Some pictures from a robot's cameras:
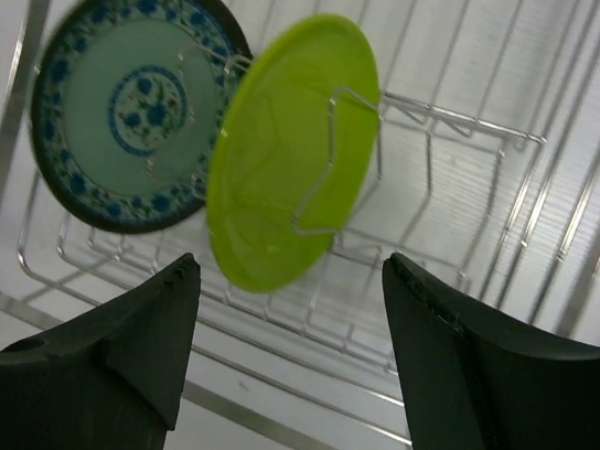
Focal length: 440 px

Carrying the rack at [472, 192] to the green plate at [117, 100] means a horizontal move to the left in the frame.
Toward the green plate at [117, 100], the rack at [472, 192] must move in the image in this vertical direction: up.
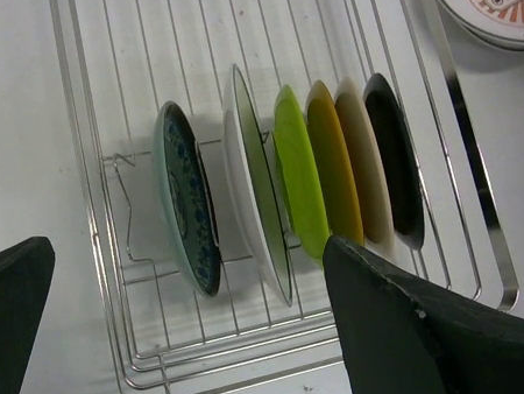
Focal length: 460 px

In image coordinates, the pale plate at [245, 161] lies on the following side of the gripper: right.
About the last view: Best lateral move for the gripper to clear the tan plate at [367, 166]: left.
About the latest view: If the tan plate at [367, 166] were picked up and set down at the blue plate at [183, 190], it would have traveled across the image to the left.
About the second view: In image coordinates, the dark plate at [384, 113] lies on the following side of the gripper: right.
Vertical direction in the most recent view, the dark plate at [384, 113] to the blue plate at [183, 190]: down.
